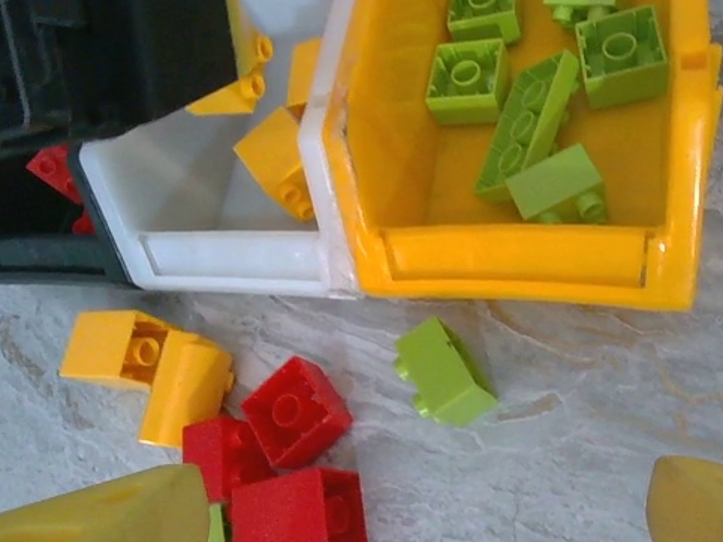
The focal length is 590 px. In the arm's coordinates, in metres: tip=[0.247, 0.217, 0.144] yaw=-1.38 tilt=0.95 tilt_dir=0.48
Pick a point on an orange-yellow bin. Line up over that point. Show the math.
Orange-yellow bin: pixel (509, 261)
Going straight down, the gripper lands at: (569, 520)
Error right in the picture ≈ -0.004 m
Error up in the picture ≈ 0.081 m
Picture right, in the arm's axes = (cos(yaw), sin(yaw)) = (cos(-1.38), sin(-1.38)) = (0.190, -0.982)
Picture up, in the arm's axes = (-sin(yaw), cos(yaw)) = (0.982, 0.190)
Move = error right · picture right + error up · picture up = -0.004 · (0.190, -0.982) + 0.081 · (0.982, 0.190) = (0.079, 0.019) m
Goal = tip + move = (0.247, 0.217) + (0.079, 0.019) = (0.326, 0.236) m
Distance to move = √(0.079² + 0.019²) = 0.081 m
Lined up before moving (within 0.02 m)? 0.081 ≥ 0.02, so no
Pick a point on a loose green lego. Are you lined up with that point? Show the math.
Loose green lego: pixel (446, 370)
Going straight down, the gripper lands at: (569, 520)
Error right in the picture ≈ -0.031 m
Error up in the picture ≈ 0.048 m
Picture right, in the arm's axes = (cos(yaw), sin(yaw)) = (cos(-1.38), sin(-1.38)) = (0.190, -0.982)
Picture up, in the arm's axes = (-sin(yaw), cos(yaw)) = (0.982, 0.190)
Move = error right · picture right + error up · picture up = -0.031 · (0.190, -0.982) + 0.048 · (0.982, 0.190) = (0.041, 0.040) m
Goal = tip + move = (0.247, 0.217) + (0.041, 0.040) = (0.288, 0.257) m
Distance to move = √(0.041² + 0.040²) = 0.057 m
Lined up (within 0.02 m)? 0.057 ≥ 0.02, so no
